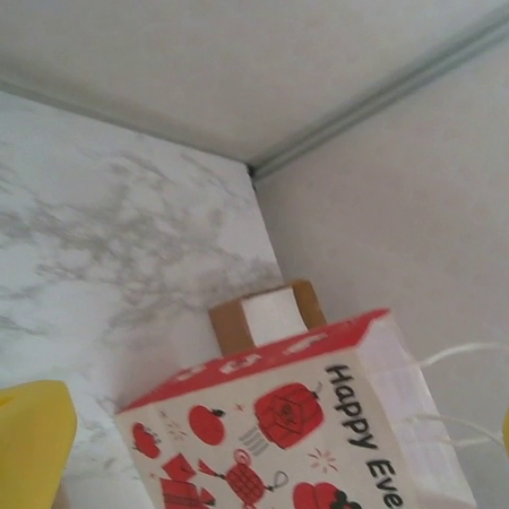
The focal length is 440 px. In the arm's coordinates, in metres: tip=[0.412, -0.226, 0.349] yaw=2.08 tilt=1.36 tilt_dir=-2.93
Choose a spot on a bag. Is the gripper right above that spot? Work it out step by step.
Bag: at (291, 440)
Going straight down, the gripper lands: left of the picture
Offset right in the picture ≈ 0.202 m
Offset up in the picture ≈ 0.079 m
Picture right, in the arm's axes = (cos(yaw), sin(yaw)) = (cos(2.08), sin(2.08)) = (-0.487, 0.873)
Picture up, in the arm's axes = (-sin(yaw), cos(yaw)) = (-0.873, -0.487)
Move = offset right × picture right + offset up × picture up = 0.202 × (-0.487, 0.873) + 0.079 × (-0.873, -0.487) = (-0.167, 0.138) m
Goal = tip + move = (0.412, -0.226) + (-0.167, 0.138) = (0.245, -0.088) m
Length of the move = √((-0.167)² + 0.138²) = 0.217 m
Lined up (within 0.02 m)? 0.217 ≥ 0.02, so no
